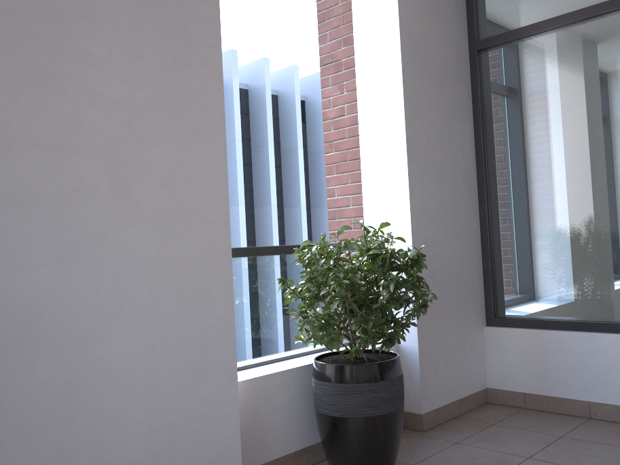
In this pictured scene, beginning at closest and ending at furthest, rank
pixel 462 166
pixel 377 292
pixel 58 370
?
pixel 58 370 → pixel 377 292 → pixel 462 166

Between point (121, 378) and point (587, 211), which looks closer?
point (121, 378)

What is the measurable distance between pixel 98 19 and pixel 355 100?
1884mm

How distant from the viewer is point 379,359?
9.48ft

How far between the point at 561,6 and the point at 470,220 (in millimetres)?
1420

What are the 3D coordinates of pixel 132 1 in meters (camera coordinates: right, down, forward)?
(-0.67, -0.87, 2.28)

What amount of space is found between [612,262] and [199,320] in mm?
2430

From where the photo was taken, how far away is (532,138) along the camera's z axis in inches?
149

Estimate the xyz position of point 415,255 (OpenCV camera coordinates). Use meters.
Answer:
(0.46, 0.10, 2.65)

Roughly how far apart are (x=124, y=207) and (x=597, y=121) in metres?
2.75

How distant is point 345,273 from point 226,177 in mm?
679

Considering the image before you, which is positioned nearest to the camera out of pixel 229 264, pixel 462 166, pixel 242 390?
pixel 229 264

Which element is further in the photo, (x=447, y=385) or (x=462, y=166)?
(x=462, y=166)

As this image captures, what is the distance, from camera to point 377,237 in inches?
109

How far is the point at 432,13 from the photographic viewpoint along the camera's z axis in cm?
376

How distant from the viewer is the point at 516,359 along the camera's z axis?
12.5 feet

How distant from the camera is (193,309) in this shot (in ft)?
7.85

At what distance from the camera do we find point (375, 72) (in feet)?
11.9

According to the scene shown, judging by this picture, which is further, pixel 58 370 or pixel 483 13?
pixel 483 13

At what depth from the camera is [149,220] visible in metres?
2.28

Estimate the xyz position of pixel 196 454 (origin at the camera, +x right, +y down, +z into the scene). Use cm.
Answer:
(-44, 87, 236)

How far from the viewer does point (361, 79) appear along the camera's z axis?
370 centimetres

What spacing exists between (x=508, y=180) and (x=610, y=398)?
143cm
